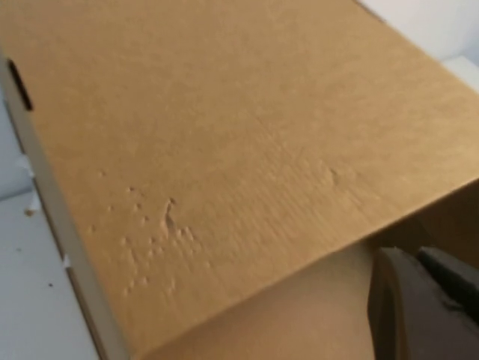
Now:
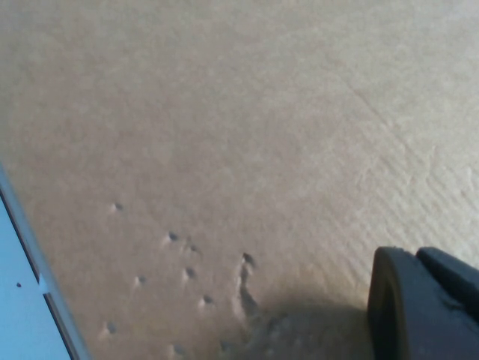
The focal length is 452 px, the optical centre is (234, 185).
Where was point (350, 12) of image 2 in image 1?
[262, 72]
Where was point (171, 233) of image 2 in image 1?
[131, 187]
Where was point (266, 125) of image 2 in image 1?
[196, 135]
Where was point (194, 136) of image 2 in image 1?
[151, 140]
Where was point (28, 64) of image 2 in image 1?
[60, 104]
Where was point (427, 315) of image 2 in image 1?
on the gripper
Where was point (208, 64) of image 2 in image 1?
[165, 103]
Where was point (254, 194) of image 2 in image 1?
[182, 170]
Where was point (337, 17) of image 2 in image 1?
[253, 76]
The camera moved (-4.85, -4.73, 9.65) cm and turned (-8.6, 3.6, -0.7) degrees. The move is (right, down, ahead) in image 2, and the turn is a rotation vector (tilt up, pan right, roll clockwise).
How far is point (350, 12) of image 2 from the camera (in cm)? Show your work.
In image 1: (262, 72)
Lens distortion: small
Corrected for the turn = (262, 72) rotated by (8.6, -3.6, 0.7) degrees = (236, -3)
Shift in x = 236 − 350 = -114 px
Pixels from centre = 236 − 234 = 2 px
Depth = (focal length × move right − pixels from centre × move ahead) / shift = (452 × (-4.85) − 2 × 9.65) / (-114) = (-2192.2 − 19.3) / (-114) = -2211.5 / (-114) = 19.4 cm
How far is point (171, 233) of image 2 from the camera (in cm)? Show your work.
In image 1: (131, 187)
Lens distortion: small
Corrected for the turn = (131, 187) rotated by (8.6, -3.6, 0.7) degrees = (100, 117)
Shift in y = 117 − 233 = -116 px
Pixels from centre = 117 − 185 = -68 px
Depth = (focal length × move down − pixels from centre × move ahead) / shift = (452 × (-4.73) − (-68) × 9.65) / (-116) = (-2137.96 − (-656.2)) / (-116) = -1481.76 / (-116) = 12.8 cm
